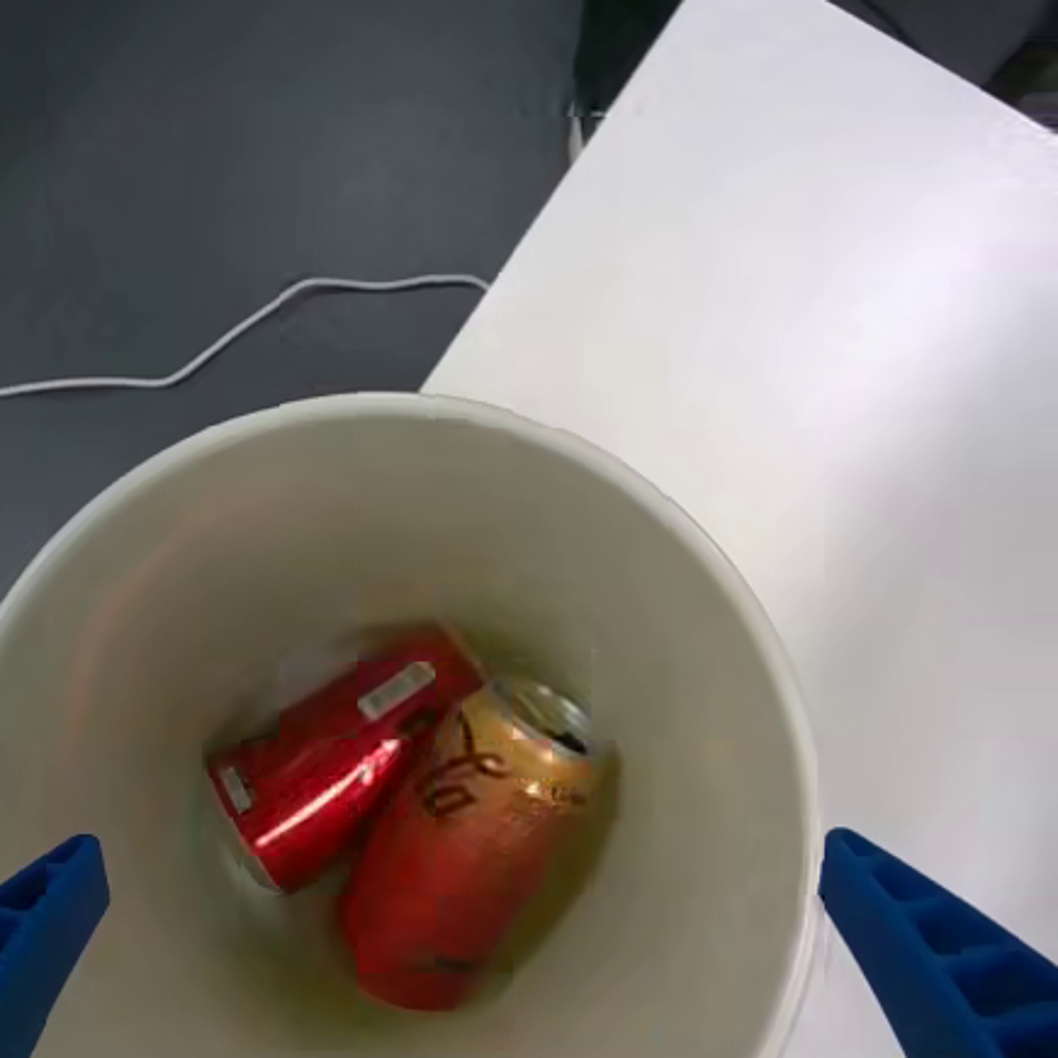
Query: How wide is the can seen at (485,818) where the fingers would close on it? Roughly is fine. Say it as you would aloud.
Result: six centimetres
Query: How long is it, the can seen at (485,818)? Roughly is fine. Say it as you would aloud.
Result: fourteen centimetres
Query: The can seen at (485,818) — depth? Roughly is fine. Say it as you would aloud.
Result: thirty-five centimetres
